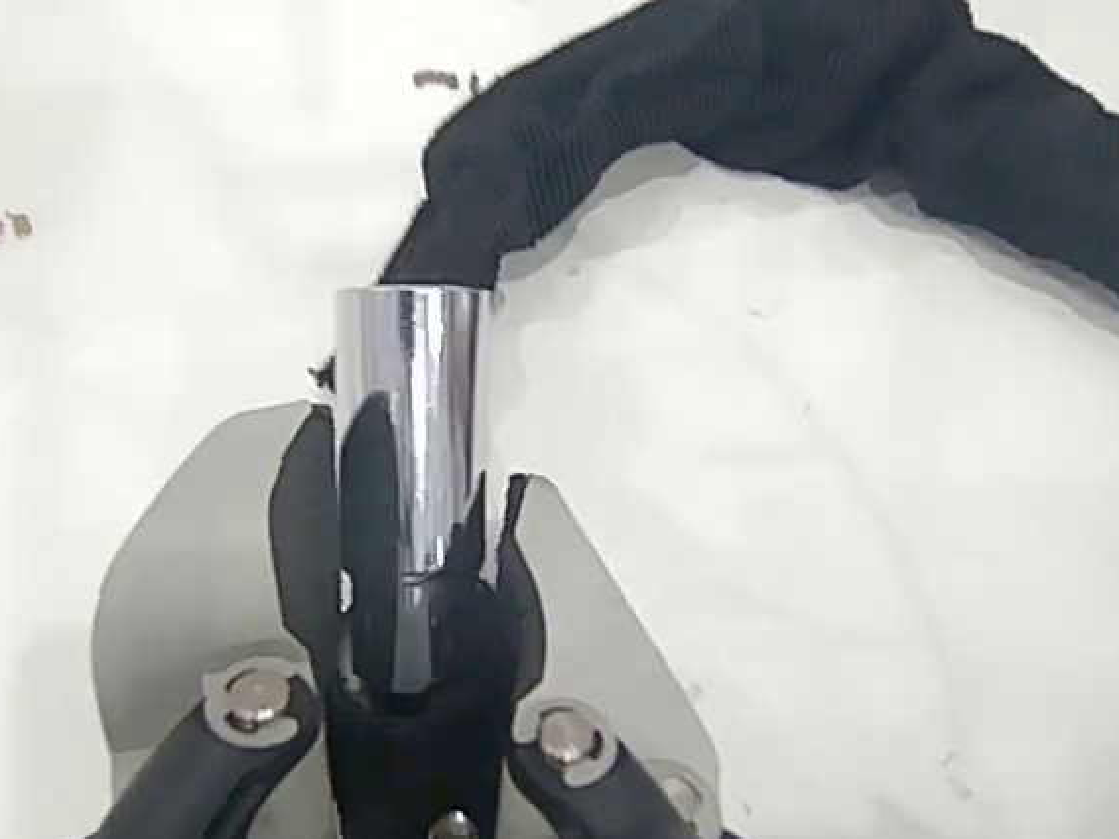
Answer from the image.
What gripper opening do I need for the chrome cylinder?
20 millimeters

Work out how far the chrome cylinder is from the camera's viewpoint.
1. 191 millimeters 2. 45 millimeters 3. 117 millimeters 4. 72 millimeters
3

Give me a length estimate for the chrome cylinder.
1. 50 millimeters 2. 12 millimeters 3. 25 millimeters
1

